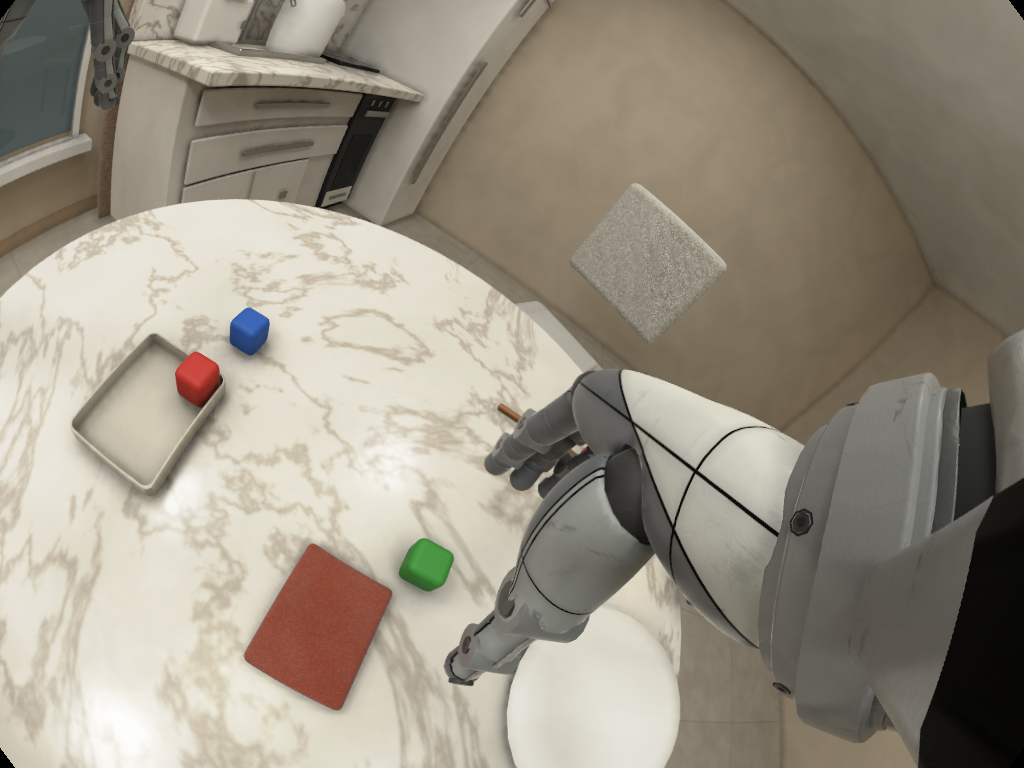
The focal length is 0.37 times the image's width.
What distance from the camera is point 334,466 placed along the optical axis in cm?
35.9

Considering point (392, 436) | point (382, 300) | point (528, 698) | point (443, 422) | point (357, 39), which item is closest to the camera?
point (528, 698)

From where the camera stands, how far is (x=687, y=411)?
7.9 cm

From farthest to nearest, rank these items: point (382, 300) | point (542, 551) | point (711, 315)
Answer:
point (711, 315), point (382, 300), point (542, 551)

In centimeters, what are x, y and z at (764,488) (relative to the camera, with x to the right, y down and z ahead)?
(4.1, 1.7, 5.1)

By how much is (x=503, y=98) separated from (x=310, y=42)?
1.407m

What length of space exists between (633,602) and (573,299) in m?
2.551

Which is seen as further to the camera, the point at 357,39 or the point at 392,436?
the point at 357,39

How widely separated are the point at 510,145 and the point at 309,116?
1.423m

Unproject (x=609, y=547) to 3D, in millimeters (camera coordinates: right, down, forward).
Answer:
(22, 37, 79)

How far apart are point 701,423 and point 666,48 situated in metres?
2.821

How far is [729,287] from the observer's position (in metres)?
2.432

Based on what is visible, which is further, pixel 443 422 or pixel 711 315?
pixel 711 315

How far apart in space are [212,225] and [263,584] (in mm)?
547

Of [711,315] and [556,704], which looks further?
[711,315]

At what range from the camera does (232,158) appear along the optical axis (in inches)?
39.60

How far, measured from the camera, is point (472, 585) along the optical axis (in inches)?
14.12

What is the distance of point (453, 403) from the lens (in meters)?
0.519

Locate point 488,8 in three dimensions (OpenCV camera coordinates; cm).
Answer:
(-12.7, -202.8, 132.3)

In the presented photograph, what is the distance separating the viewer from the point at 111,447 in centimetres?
20.6

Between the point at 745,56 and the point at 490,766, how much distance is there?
319.4cm

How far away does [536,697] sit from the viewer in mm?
283

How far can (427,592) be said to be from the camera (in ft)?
1.074
